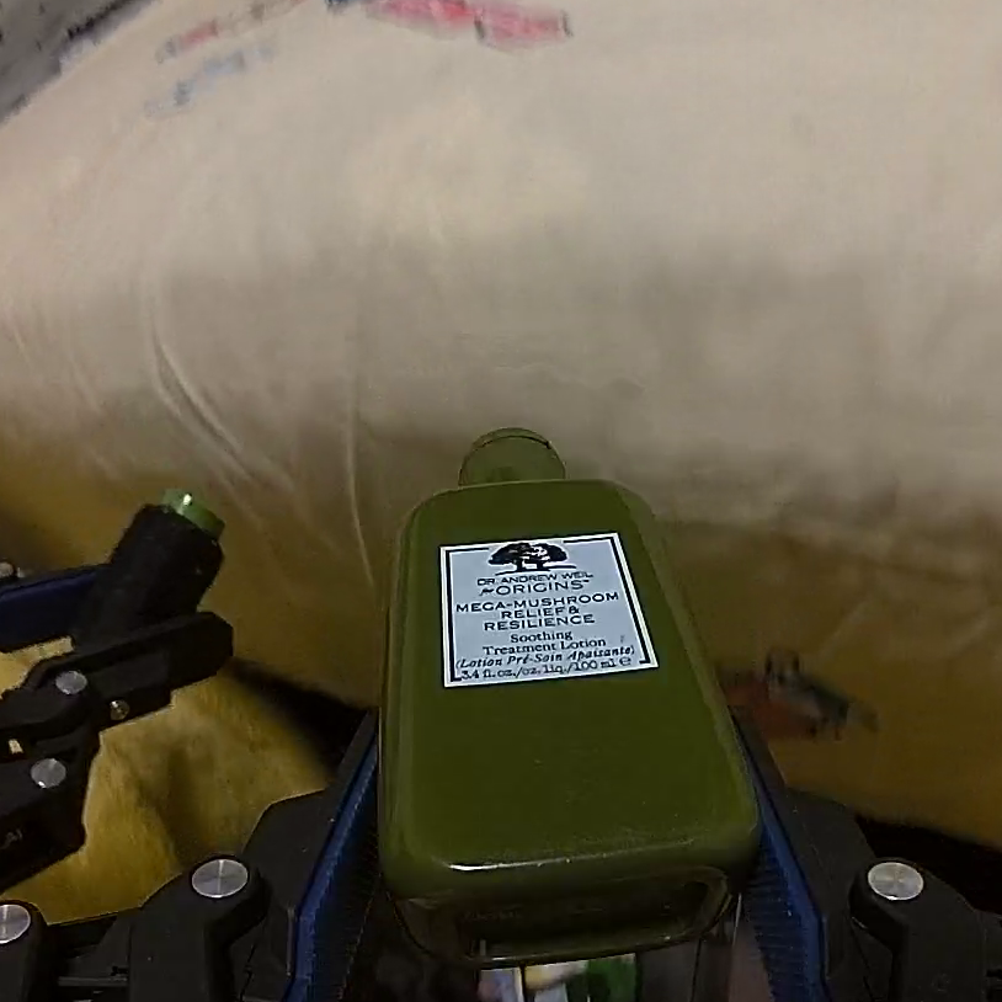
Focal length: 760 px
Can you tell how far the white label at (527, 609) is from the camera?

I'd estimate 0.111 m.

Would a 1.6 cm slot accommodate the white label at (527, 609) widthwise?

no

